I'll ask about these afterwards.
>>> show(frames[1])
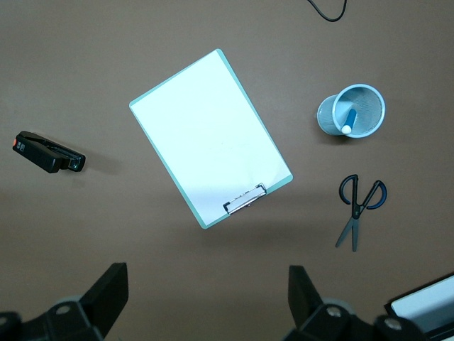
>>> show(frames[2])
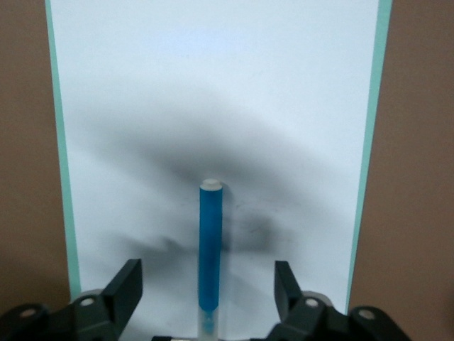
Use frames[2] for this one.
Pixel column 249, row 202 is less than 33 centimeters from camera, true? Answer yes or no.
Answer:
Yes
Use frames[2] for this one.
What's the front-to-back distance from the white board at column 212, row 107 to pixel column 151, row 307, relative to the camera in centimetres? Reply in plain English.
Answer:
2.9 centimeters.
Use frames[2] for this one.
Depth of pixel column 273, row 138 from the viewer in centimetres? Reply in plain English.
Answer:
Depth: 19.2 centimeters.
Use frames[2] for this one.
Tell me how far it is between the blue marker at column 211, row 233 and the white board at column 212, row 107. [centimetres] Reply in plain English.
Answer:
Just about 8.7 centimeters.
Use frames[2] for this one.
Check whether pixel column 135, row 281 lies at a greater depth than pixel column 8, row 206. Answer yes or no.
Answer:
No
